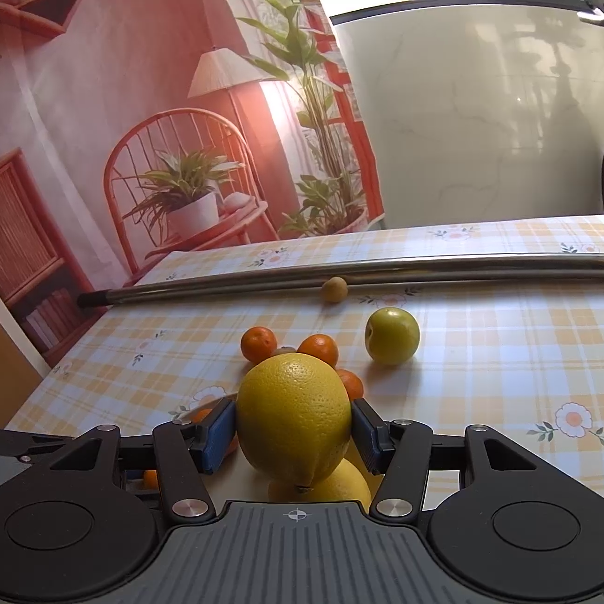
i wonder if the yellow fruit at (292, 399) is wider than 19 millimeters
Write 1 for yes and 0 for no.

1

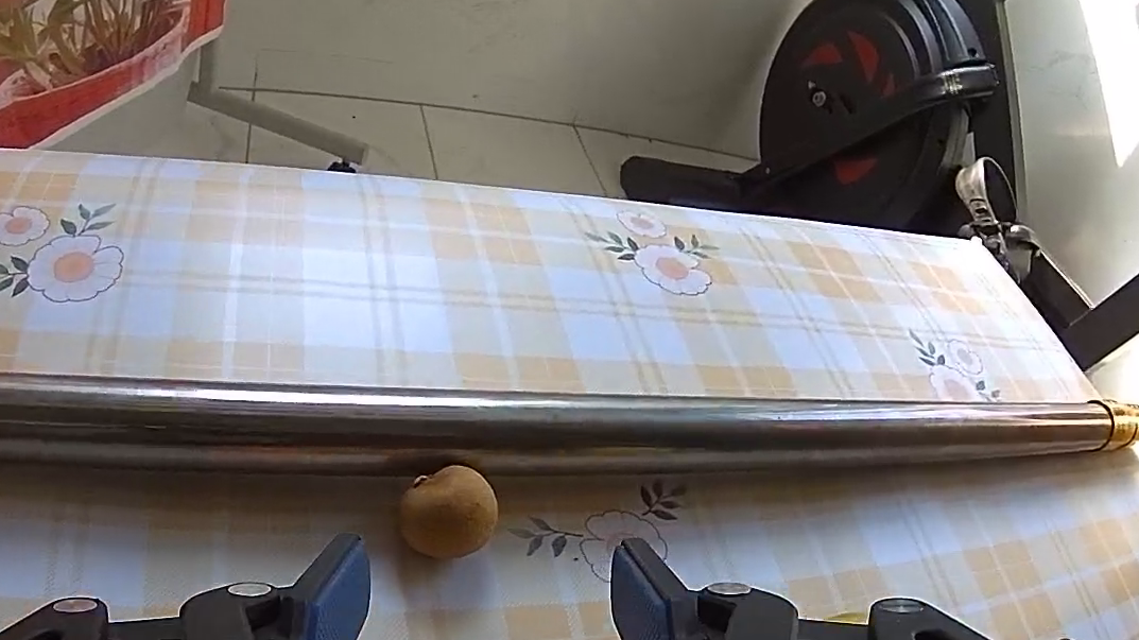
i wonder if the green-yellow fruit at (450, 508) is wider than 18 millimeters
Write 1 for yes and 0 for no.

1

